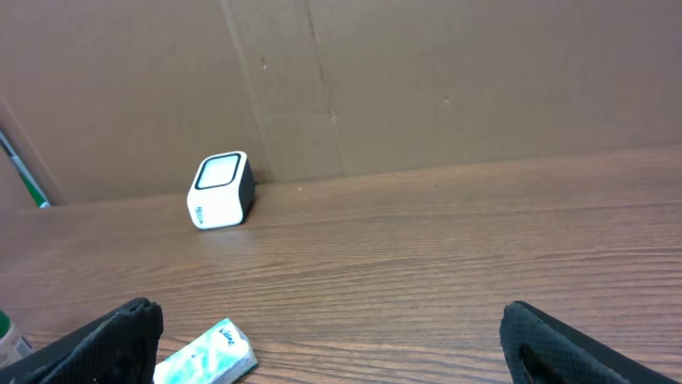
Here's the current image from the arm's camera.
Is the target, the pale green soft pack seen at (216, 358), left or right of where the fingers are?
Left.
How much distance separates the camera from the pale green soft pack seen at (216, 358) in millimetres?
292 mm.
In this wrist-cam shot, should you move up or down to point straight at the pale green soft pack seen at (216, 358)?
Down.
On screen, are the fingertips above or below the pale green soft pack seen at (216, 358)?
Above.
